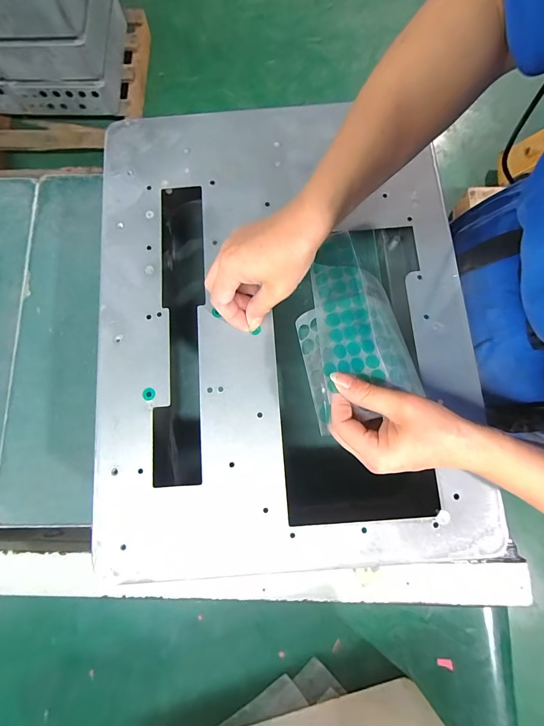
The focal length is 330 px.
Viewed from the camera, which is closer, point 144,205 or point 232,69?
point 144,205

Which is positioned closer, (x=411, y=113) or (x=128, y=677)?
(x=411, y=113)

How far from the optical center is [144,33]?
133.1cm

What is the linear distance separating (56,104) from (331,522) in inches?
64.25

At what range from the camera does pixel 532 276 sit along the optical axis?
23.5 centimetres

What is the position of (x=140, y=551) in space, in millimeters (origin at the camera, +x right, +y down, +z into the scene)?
(-110, 158, 274)

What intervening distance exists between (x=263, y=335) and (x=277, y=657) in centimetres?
35.8

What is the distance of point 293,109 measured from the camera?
13.77 inches

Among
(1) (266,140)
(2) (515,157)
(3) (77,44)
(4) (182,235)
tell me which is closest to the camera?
(1) (266,140)

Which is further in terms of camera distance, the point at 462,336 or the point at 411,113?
the point at 462,336

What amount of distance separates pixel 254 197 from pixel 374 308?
0.552 ft

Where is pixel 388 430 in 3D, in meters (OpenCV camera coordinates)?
(0.080, 0.047, 0.226)

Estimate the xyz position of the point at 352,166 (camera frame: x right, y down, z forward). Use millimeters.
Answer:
(57, -139, 231)

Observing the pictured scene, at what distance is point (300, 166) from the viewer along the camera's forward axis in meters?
0.339

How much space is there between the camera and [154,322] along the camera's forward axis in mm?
312

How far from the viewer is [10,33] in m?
0.991

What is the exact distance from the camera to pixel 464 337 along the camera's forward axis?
31.1 cm

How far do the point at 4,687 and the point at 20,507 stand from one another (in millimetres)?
190

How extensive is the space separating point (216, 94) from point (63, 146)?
25.93 inches

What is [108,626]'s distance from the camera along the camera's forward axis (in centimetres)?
38.1

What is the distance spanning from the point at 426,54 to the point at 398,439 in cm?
25.6

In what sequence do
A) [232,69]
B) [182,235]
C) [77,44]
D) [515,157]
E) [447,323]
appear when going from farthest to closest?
[232,69] > [515,157] > [77,44] > [182,235] > [447,323]

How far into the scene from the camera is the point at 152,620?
1.250 feet
